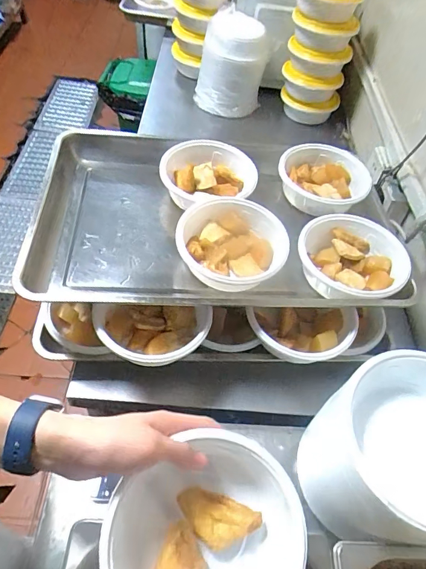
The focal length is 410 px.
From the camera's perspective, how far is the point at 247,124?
124.3 cm

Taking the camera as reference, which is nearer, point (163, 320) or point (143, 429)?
point (143, 429)

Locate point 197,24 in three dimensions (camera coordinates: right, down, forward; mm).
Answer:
(-47, -767, 1201)

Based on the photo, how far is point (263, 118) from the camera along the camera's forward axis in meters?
1.231

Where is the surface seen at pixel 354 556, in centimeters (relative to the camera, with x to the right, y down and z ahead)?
(14.2, 27.4, 41.0)

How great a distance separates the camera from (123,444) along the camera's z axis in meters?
0.322

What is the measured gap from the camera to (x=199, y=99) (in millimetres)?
1238

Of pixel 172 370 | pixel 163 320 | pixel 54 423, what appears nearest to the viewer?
pixel 54 423

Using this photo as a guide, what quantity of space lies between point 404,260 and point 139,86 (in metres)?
1.691

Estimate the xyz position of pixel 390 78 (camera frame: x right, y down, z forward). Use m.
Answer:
(0.459, -0.531, 1.051)

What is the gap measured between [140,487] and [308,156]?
67.4 cm

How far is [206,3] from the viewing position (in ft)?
3.703

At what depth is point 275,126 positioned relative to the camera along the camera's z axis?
1.242 metres

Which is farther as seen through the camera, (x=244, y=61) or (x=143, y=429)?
(x=244, y=61)

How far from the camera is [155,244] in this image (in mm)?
685

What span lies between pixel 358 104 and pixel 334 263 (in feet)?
2.281

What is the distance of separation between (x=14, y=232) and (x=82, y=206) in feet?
4.983

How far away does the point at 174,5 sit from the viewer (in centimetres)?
137.8

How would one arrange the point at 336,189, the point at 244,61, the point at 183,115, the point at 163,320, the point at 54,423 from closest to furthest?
the point at 54,423, the point at 163,320, the point at 336,189, the point at 244,61, the point at 183,115

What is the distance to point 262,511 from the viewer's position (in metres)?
0.399

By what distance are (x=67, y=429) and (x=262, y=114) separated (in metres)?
1.125

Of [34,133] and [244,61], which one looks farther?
[34,133]

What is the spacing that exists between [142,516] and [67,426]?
4.94 inches
